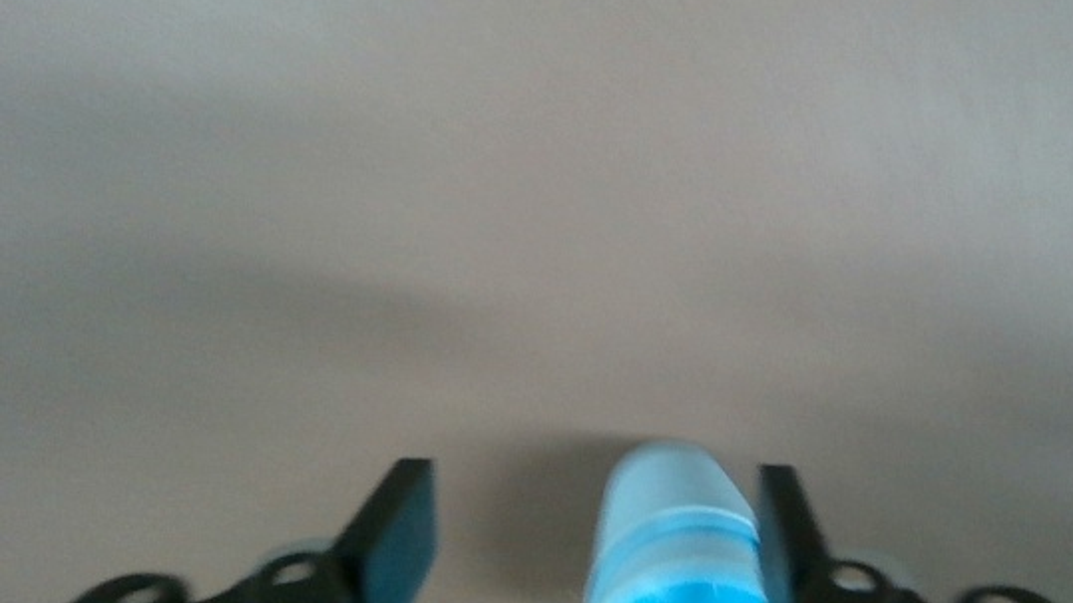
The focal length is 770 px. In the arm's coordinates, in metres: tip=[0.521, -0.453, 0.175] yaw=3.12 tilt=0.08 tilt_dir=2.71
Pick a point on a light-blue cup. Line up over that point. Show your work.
Light-blue cup: at (673, 600)
Going straight down, the gripper lands at: (588, 323)
Gap right in the picture ≈ 0.023 m
Gap up in the picture ≈ -0.054 m
Picture right, in the arm's axes = (cos(yaw), sin(yaw)) = (cos(3.12), sin(3.12)) = (-1.000, 0.022)
Picture up, in the arm's axes = (-sin(yaw), cos(yaw)) = (-0.022, -1.000)
Move = gap right * picture right + gap up * picture up = 0.023 * (-1.000, 0.022) + (-0.054) * (-0.022, -1.000) = (-0.022, 0.055) m
Goal = tip + move = (0.521, -0.453) + (-0.022, 0.055) = (0.499, -0.398) m
Length of the move = sqrt((-0.022)^2 + 0.055^2) = 0.059 m
Lined up before the move (within 0.02 m)? 0.059 >= 0.02, so no
